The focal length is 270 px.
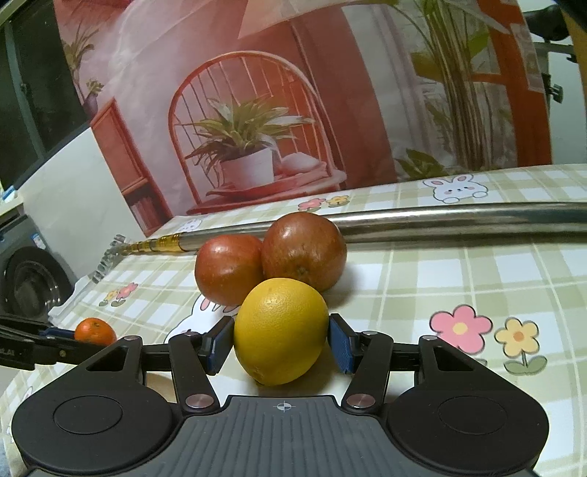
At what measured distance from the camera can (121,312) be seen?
32.4 cm

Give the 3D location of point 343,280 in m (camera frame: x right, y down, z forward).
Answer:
(0.053, 0.021, 0.225)

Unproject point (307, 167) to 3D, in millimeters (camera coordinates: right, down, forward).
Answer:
(61, -202, 601)

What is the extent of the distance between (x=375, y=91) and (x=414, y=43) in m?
0.138

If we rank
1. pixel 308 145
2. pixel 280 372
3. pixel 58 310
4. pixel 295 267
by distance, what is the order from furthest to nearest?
pixel 58 310
pixel 308 145
pixel 295 267
pixel 280 372

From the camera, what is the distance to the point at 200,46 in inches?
18.84

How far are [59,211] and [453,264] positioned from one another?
1.650 metres

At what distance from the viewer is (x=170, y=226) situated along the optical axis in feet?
1.958

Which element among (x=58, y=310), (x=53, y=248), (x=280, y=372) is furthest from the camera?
(x=53, y=248)

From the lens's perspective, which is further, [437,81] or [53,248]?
[53,248]

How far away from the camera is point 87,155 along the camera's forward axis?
1057 millimetres

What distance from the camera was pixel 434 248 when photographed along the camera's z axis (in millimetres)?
206

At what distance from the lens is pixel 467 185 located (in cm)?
27.6

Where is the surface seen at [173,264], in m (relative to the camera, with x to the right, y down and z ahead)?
(-0.160, 0.011, 0.390)

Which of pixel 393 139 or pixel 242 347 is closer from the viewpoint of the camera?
pixel 242 347

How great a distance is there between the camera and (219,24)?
0.435 metres

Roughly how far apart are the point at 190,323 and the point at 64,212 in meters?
1.426

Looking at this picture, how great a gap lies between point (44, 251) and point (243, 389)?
1.569m

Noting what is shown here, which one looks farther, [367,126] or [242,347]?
[367,126]

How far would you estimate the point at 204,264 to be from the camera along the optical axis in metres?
0.228

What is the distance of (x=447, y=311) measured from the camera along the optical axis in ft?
0.504

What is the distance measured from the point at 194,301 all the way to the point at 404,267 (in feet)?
0.687

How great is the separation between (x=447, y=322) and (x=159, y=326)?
263 mm
